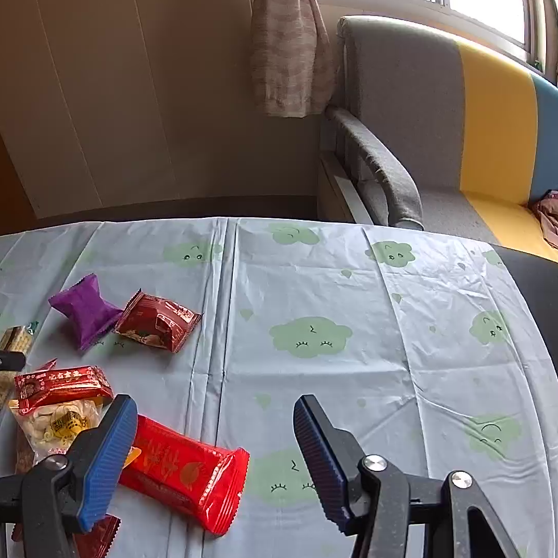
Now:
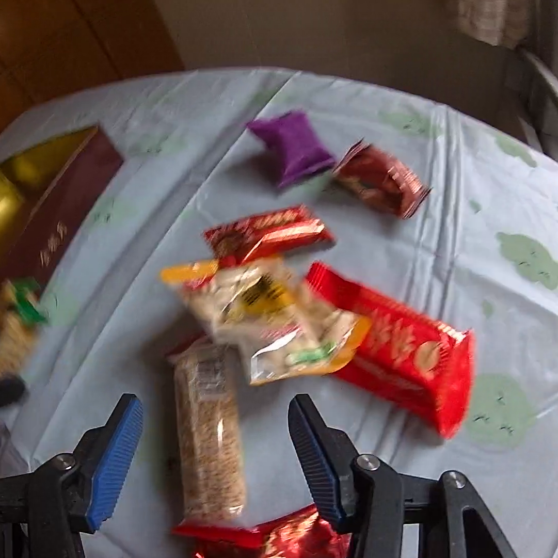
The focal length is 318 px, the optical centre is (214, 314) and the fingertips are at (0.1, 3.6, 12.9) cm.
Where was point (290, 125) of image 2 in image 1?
[81, 294]
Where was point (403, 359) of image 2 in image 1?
[169, 477]
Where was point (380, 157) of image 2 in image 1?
[151, 304]
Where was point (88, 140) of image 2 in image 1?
out of view
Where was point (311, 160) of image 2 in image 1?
[100, 321]
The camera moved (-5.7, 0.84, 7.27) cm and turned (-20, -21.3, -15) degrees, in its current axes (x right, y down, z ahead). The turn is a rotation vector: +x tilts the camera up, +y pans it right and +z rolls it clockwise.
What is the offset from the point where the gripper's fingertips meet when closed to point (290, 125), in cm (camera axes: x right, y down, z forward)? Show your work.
In image 1: (81, 294)
Lens distortion: too large to triangulate
Depth by eye ≈ 20.4 cm
Right of the camera ≈ 5.8 cm
Down from the camera ≈ -14.3 cm
From the fingertips = (right, down, depth) - fingertips = (5.8, -14.3, 20.4) - (0.1, 3.6, 12.9) = (5.7, -17.9, 7.5) cm
Would the fingertips close on that exact spot? no
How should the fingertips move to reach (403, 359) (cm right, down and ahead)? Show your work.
In image 1: (169, 477)
Lens distortion: too large to triangulate
Depth by eye ≈ 13.6 cm
Right of the camera ≈ 9.4 cm
Down from the camera ≈ 2.2 cm
From the fingertips = (right, down, depth) - fingertips = (9.4, 2.2, 13.6) - (0.1, 3.6, 12.9) = (9.3, -1.4, 0.7) cm
Would the fingertips close on that exact spot? no
